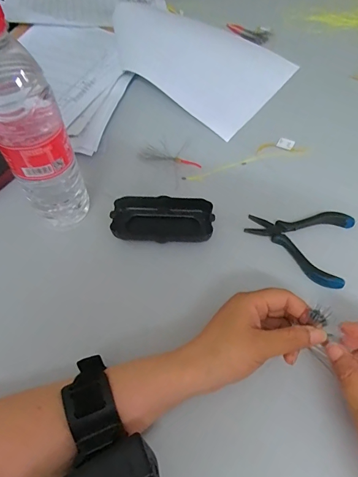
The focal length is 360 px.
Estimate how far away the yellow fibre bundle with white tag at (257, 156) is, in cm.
46.3
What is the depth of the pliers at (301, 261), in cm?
39.7
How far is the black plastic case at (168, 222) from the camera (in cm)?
40.5
